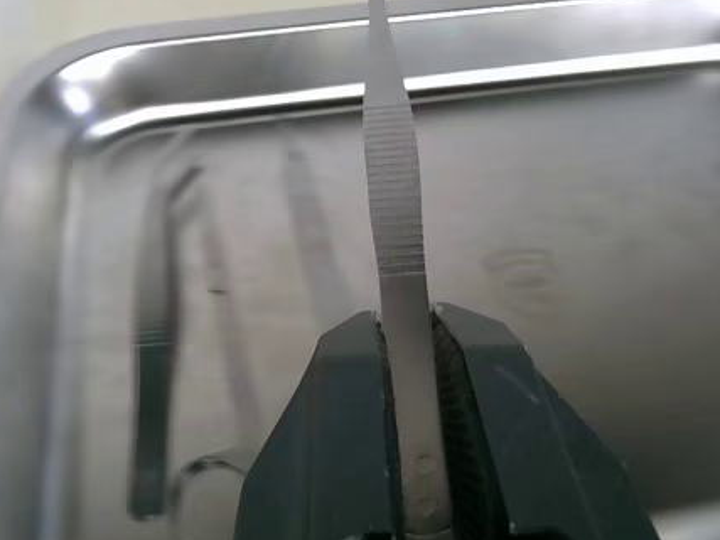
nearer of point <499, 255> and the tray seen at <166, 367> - The tray seen at <166, 367>.
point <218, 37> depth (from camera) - 0.218 meters.
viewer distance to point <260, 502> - 0.063 meters.
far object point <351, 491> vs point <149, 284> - Point <149, 284>.
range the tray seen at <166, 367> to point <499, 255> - 0.101 meters.
